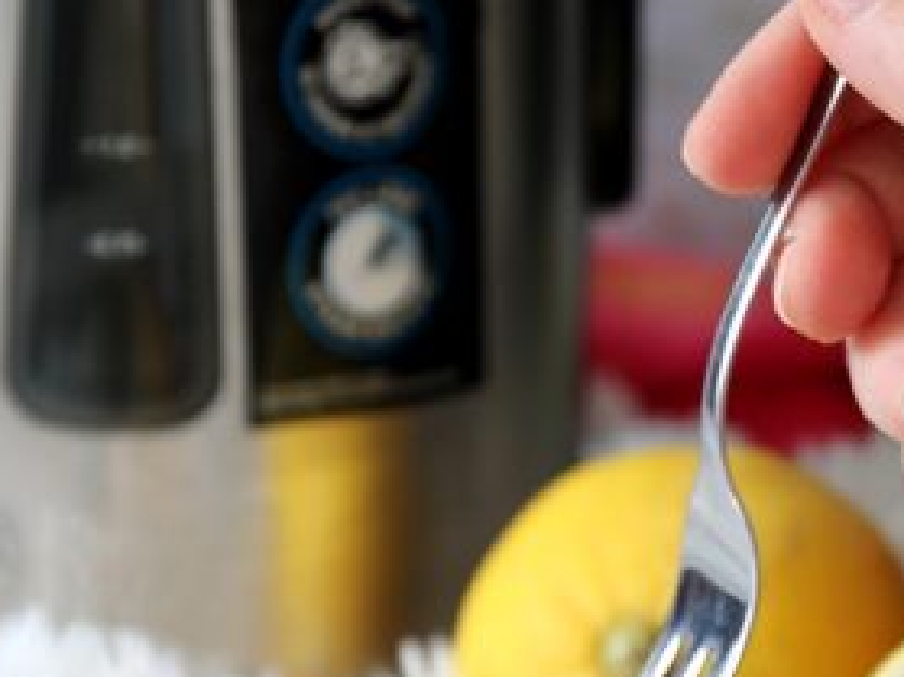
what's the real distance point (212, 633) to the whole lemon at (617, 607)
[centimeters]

A straight line from point (212, 633) to the whole lemon at (617, 607) would be 9.2 centimeters long.

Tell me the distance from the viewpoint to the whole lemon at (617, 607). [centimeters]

From the viewpoint of this photo, the whole lemon at (617, 607) is 85.7 centimeters away.

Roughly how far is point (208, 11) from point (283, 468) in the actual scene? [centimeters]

Straight-line distance, point (208, 11) to point (283, 468): 8.8 centimeters.

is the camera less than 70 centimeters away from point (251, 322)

no

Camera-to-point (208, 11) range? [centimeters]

The picture puts point (208, 11) at a depth of 87.5 centimeters.

